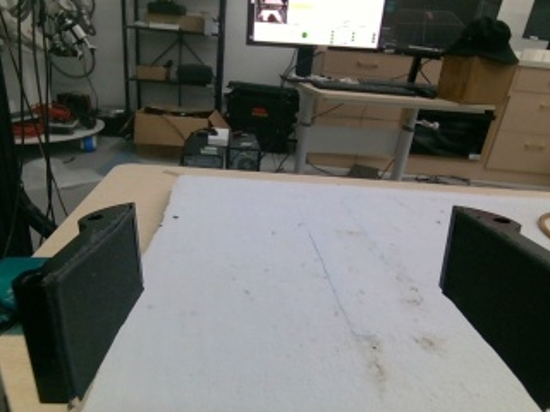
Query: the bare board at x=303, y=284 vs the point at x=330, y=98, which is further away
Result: point at x=330, y=98
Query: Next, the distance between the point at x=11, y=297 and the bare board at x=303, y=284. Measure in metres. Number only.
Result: 0.216
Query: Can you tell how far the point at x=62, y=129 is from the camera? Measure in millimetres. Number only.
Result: 2461
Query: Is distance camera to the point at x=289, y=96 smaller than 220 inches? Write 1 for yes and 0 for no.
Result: 1
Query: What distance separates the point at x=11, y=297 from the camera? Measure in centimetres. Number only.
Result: 6.9
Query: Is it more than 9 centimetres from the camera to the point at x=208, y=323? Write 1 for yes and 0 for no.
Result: 1
